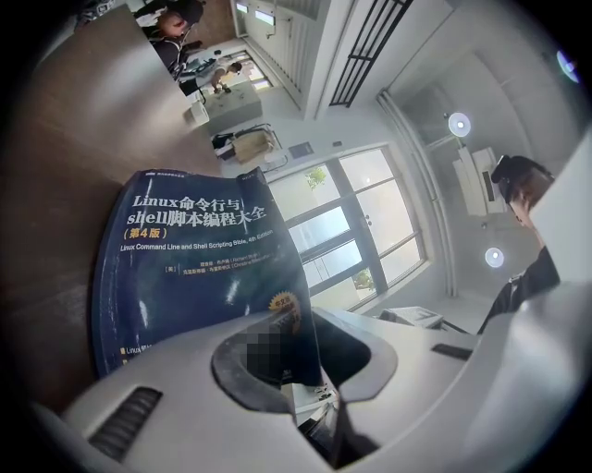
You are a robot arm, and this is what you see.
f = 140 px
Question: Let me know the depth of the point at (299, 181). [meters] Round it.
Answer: Approx. 2.94 meters.

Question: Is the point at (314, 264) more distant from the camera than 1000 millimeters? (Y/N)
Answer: Y.

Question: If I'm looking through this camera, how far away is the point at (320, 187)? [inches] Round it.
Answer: Approx. 118 inches.

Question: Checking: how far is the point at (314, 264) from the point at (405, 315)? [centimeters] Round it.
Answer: Approx. 288 centimeters.

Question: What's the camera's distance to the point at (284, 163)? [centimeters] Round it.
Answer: Approx. 242 centimeters.

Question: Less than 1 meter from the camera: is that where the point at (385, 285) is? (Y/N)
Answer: N.

